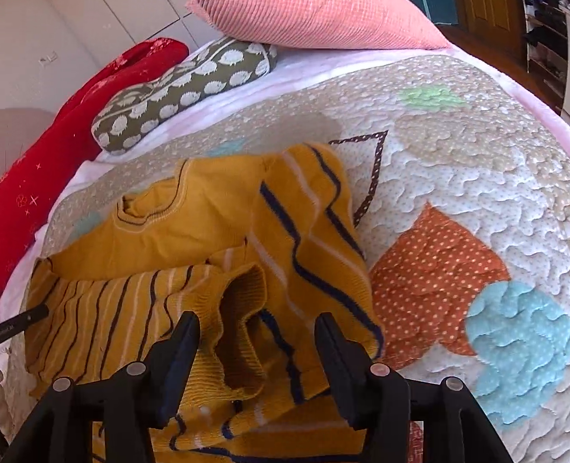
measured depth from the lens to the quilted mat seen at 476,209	6.0 inches
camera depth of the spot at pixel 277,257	6.4 inches
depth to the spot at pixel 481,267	5.2 inches
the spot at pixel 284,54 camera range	19.2 inches
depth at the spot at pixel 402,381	2.6 inches
